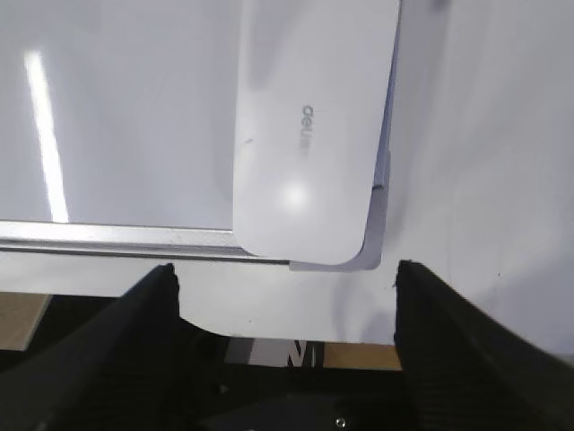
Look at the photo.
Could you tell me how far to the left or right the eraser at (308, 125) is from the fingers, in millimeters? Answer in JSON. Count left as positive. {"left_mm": -12}
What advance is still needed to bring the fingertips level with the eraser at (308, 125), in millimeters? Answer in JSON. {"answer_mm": 78}
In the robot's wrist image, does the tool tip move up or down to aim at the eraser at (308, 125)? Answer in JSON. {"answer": "up"}
